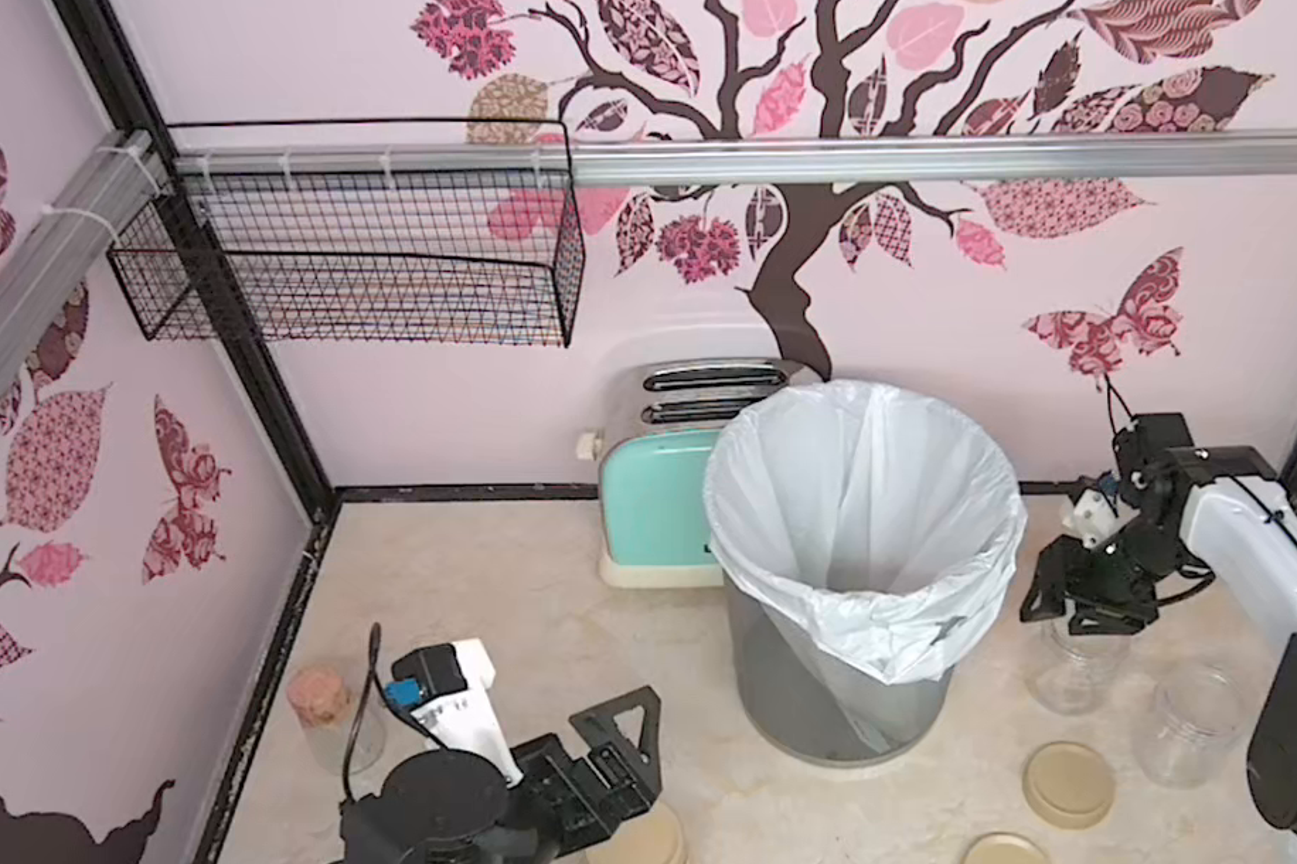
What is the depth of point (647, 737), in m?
0.627
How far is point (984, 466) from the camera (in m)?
0.882
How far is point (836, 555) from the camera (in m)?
1.019
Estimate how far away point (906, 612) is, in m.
0.769
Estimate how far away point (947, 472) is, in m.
0.922
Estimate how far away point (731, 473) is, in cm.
90.8
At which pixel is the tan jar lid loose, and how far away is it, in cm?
(1068, 783), 98.3 cm
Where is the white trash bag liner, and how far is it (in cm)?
(889, 524), 98.9 cm
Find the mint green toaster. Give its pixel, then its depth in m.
(652, 445), 1.022 m
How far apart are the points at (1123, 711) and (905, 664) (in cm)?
35.6
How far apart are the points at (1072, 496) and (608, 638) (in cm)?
50.1
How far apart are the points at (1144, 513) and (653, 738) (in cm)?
42.6
